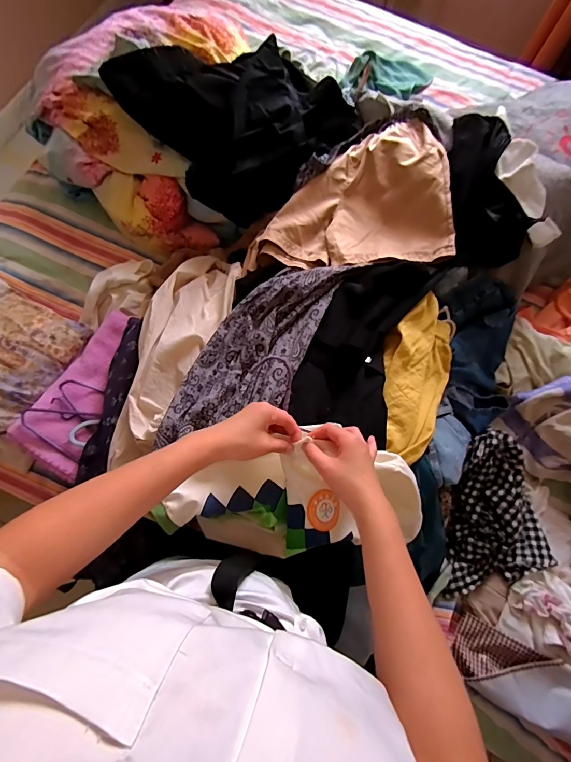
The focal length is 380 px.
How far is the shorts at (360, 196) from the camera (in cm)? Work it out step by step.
Edges: (244, 258), (454, 245)
Real size: about 42.6 cm
Size in the image = sqrt((454 - 244)^2 + (258 - 245)^2) = 210 px
Distance = focal length * real size / size in the image = 380 * 42.6 / 210 = 77.1 cm
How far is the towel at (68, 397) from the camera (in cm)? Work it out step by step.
Edges: (128, 317), (16, 443)
Real size: about 34.2 cm
Size in the image = sqrt((128 - 16)^2 + (443 - 317)^2) = 169 px
Distance = focal length * real size / size in the image = 380 * 34.2 / 169 = 76.9 cm
